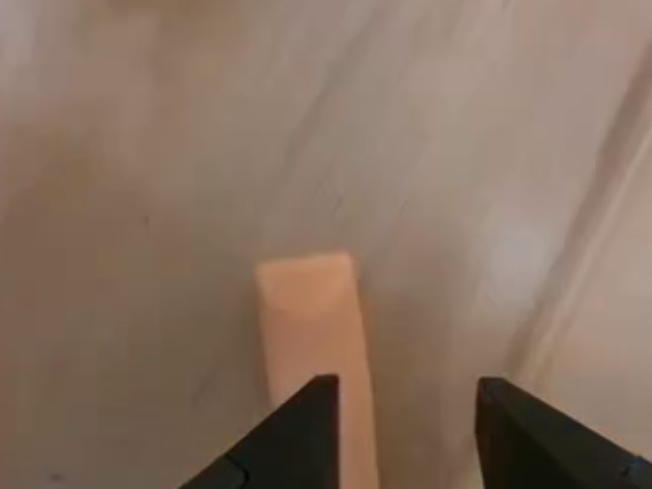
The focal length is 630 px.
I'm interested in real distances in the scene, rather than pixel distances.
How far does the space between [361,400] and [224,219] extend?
0.045 metres

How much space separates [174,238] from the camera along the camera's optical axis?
0.128 metres

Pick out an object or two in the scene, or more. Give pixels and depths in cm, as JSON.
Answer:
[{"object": "orange fork handle", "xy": [306, 300], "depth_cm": 12.3}]

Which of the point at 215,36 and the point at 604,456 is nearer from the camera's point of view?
the point at 604,456

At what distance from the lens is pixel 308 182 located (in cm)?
12.7

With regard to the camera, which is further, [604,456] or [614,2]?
[614,2]

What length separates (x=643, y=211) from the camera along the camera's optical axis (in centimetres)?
12.5

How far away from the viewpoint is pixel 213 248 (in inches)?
5.02

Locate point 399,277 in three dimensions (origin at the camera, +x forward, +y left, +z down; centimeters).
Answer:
(12.6, -1.5, 0.7)

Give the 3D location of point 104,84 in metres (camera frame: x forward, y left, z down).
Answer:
(0.129, 0.044, -0.031)

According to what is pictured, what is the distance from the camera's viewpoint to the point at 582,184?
12.5cm

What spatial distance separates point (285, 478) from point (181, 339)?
6.5 centimetres

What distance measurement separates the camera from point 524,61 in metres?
0.126

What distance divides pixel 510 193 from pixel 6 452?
0.377 ft

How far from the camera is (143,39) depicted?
129 millimetres

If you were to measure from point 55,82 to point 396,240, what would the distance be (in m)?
0.074

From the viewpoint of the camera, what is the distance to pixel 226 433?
0.126 meters
